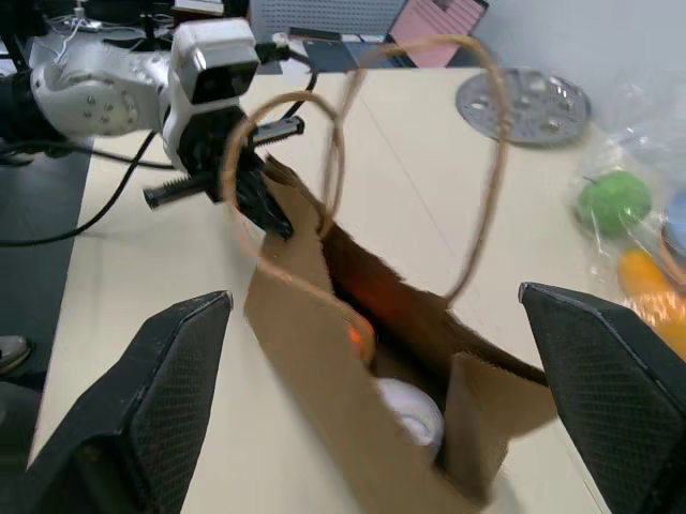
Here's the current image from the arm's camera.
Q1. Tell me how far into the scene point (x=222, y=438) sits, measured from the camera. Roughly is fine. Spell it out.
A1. Thirty-two centimetres

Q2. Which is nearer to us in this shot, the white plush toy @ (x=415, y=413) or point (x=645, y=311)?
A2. The white plush toy @ (x=415, y=413)

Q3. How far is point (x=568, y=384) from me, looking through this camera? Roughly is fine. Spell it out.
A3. Eight centimetres

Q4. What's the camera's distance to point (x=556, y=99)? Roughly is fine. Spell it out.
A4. Seventy-three centimetres

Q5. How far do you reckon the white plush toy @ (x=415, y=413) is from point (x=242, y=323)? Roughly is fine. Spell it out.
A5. Seventeen centimetres

